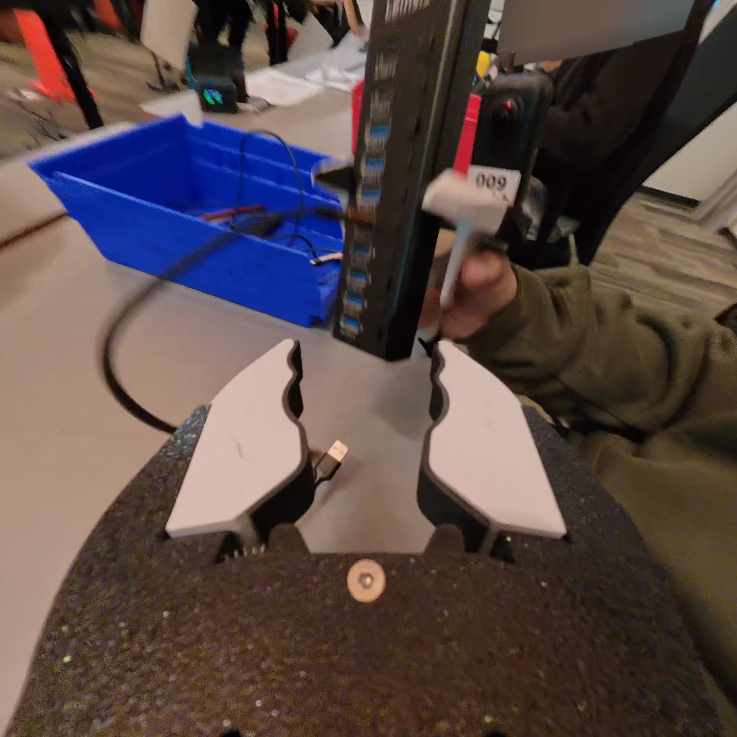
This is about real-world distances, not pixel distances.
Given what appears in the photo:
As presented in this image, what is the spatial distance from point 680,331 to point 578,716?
37.0 cm

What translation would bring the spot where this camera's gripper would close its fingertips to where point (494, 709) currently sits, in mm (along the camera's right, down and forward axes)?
(16, 52, -106)

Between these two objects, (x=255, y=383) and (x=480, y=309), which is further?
(x=480, y=309)

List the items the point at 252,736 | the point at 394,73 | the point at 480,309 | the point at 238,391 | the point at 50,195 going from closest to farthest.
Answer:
1. the point at 252,736
2. the point at 238,391
3. the point at 394,73
4. the point at 480,309
5. the point at 50,195

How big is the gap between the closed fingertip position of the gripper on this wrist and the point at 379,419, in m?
0.16

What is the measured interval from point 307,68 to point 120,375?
125.9 centimetres

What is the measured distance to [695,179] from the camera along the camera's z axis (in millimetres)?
2812

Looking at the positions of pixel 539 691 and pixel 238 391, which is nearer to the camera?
pixel 539 691

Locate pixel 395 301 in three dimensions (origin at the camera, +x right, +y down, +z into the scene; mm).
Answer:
(14, -34, 155)

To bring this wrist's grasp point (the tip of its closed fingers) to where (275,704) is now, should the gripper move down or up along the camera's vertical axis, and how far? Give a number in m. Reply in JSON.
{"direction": "down", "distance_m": 0.052}

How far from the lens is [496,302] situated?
23.8cm

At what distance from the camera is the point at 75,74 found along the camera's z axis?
5.174ft

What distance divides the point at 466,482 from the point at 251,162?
505mm

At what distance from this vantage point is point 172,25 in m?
2.31

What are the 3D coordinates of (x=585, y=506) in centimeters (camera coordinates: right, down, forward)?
(4.5, 2.9, 6.4)

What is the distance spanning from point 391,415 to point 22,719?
26.8cm

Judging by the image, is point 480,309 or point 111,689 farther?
point 480,309

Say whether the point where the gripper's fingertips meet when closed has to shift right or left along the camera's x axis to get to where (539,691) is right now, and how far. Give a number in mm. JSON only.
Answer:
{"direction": "right", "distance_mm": 22}

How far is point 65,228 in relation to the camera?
0.39 m

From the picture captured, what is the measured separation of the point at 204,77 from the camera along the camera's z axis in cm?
61.7

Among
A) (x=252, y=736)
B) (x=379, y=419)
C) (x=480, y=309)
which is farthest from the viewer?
(x=379, y=419)

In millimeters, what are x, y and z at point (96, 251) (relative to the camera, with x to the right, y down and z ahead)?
(-329, -141, 374)

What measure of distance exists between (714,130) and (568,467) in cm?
424.6

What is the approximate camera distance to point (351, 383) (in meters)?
0.32

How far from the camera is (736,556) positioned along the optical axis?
17.8 cm

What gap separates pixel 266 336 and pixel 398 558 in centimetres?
31.3

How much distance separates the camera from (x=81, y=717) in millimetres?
37
